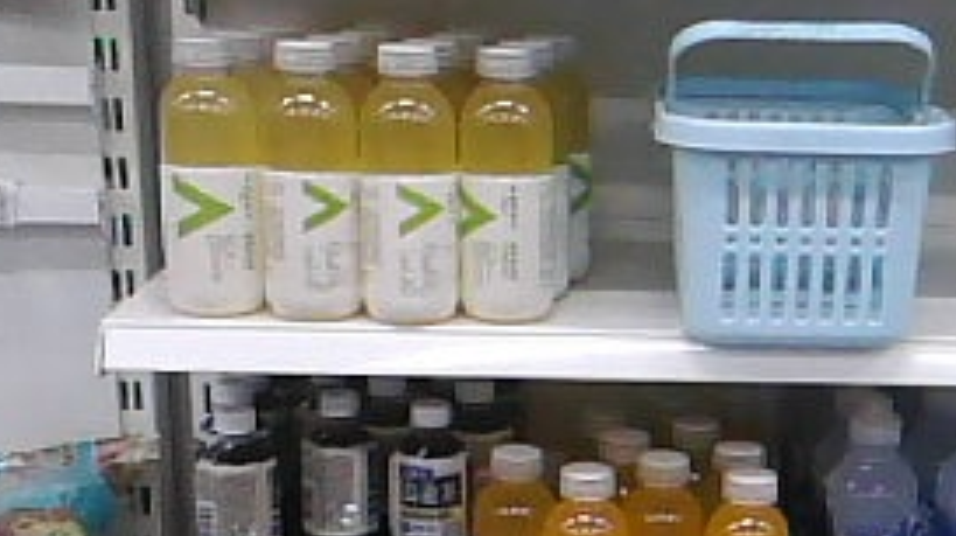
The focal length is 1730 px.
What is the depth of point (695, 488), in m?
1.34
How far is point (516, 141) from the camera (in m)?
1.15
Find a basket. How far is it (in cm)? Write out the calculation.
Pixel: (803, 246)
Edges: (670, 185), (929, 185)
Size in pixels = 929 − 670 = 259 px
True size ≈ 16.9 cm
Distance = focal length × true size ÷ size in pixels = 1730 × 16.9 ÷ 259 = 112.9 cm
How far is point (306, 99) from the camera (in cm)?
113.1
